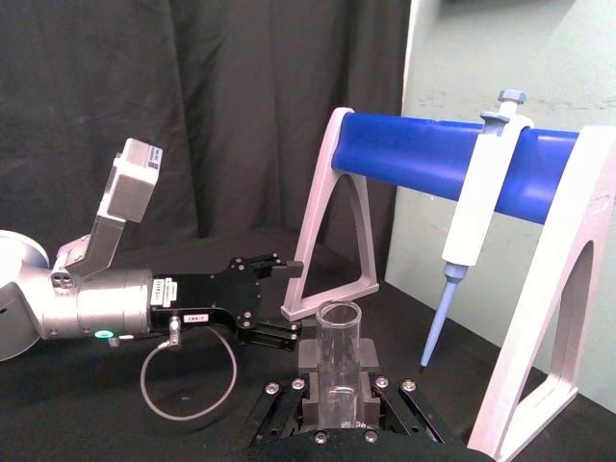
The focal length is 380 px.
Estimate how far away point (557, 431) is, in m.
0.360
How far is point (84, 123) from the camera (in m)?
0.622
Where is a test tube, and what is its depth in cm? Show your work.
Pixel: (339, 318)
Edge pixels: (318, 364), (359, 364)
Size in the image = 359 - 318 = 41 px
Physical size ≈ 1.5 cm
Distance from the camera = focal length · physical size / size in the image = 380 · 1.5 / 41 = 13.9 cm
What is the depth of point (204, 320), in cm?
34.3
